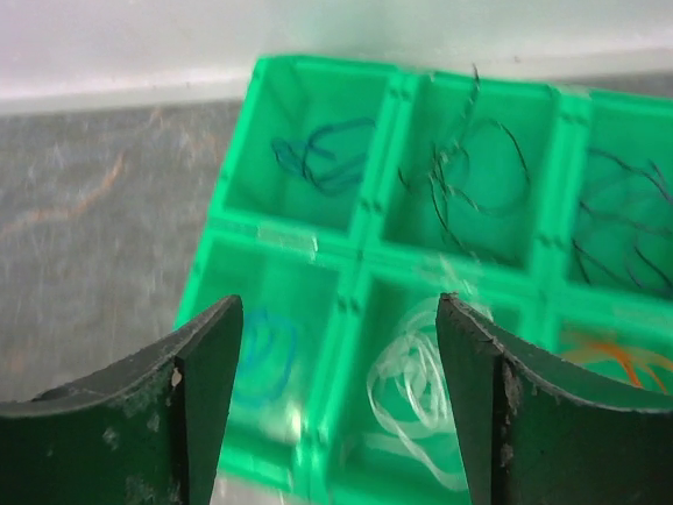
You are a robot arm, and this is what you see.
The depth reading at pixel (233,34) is 16.3 in.
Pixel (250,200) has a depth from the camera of 14.9 in.
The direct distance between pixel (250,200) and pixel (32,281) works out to 10.1 in.
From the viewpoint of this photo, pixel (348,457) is 13.8 in away.
